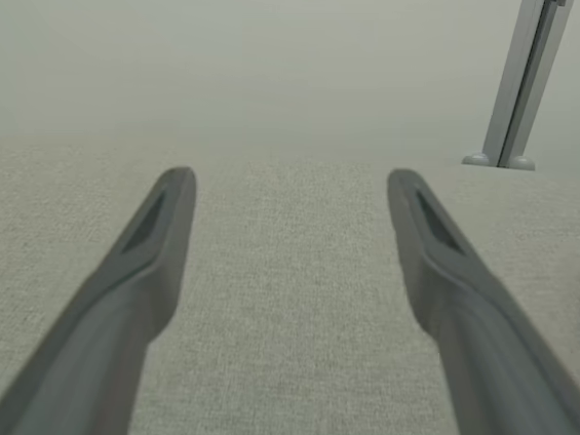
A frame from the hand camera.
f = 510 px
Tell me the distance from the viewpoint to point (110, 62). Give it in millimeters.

About 725 mm

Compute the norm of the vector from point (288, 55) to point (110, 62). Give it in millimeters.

About 267 mm

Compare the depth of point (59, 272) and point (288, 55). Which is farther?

Point (288, 55)

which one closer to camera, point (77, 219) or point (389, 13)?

Point (77, 219)

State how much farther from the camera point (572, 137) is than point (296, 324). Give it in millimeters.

About 446 mm

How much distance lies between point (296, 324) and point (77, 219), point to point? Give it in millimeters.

About 180 mm

